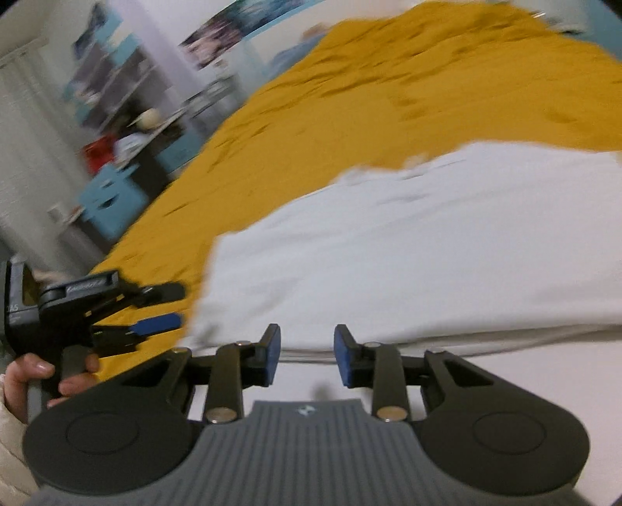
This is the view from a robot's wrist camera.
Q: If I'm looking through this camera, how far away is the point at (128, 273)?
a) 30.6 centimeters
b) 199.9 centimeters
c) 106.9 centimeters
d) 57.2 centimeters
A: d
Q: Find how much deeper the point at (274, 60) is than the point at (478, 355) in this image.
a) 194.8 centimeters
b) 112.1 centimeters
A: b
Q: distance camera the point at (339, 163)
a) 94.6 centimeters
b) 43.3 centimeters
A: b
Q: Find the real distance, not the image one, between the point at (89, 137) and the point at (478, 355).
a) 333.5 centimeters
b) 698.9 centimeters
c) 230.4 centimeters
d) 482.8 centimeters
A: a
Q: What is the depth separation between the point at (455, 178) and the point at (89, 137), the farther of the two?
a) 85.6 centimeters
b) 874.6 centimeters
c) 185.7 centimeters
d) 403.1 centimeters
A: c
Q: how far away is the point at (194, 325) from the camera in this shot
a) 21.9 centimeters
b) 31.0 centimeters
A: b
